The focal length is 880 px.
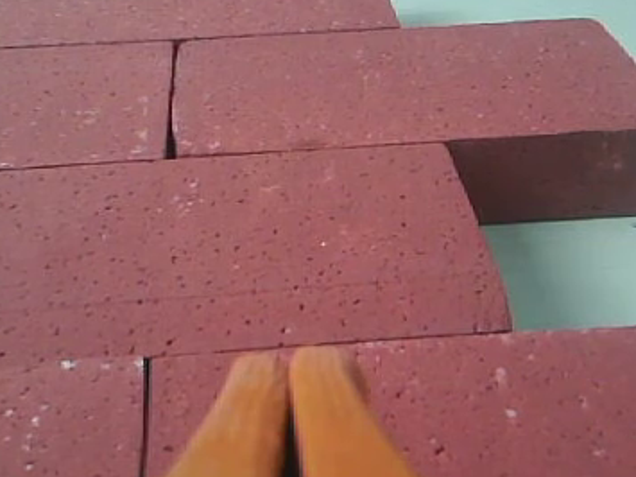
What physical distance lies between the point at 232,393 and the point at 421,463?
0.561 feet

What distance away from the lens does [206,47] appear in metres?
0.473

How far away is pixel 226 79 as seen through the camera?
1.457ft

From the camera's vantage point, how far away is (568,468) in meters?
0.260

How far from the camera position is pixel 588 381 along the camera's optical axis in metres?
0.284

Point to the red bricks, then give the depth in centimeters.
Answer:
[174, 248], 33.9 centimeters

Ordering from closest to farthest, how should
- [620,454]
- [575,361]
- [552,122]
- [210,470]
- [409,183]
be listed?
[210,470], [620,454], [575,361], [409,183], [552,122]

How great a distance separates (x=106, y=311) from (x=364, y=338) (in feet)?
0.300

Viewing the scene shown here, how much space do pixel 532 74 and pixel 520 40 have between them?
39mm

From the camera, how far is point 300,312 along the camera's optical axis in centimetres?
31.0

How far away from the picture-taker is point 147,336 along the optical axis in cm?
30.3

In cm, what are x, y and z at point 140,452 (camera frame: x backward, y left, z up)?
(-26.4, 5.2, -6.3)

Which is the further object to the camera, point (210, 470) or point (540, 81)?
point (540, 81)

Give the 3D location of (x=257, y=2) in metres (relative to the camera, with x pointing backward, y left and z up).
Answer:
(-0.518, 0.036, 0.140)

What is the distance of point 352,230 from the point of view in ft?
1.135

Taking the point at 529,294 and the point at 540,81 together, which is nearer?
the point at 529,294

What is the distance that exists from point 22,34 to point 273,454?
45.1 cm

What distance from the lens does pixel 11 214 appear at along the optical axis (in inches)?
14.06
